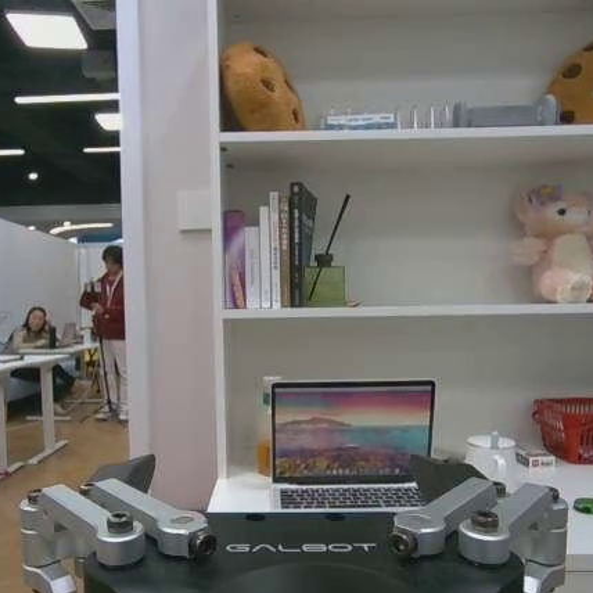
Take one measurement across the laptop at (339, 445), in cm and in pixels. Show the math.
Physical span ≈ 29.3 cm
Opposite edges: (273, 445), (431, 445)
Span in the image = 431 - 273 = 158 px
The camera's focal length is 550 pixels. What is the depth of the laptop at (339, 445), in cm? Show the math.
Depth = focal length · physical span / span in the image = 550 · 29.3 / 158 = 102.0 cm
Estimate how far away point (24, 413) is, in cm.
540.9
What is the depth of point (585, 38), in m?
1.236
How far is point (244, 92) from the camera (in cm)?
104.9
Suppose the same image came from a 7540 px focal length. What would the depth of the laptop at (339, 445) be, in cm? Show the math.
Depth = focal length · physical span / span in the image = 7540 · 29.3 / 158 = 1398.2 cm
